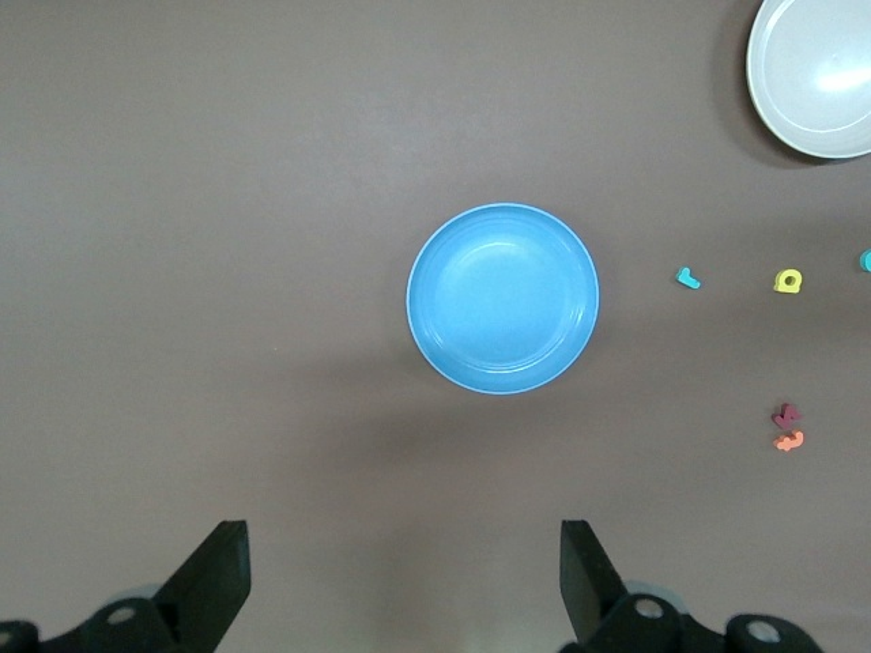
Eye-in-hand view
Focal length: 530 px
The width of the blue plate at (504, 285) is 19.6 centimeters.
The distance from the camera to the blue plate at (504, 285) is 55.4 centimeters.
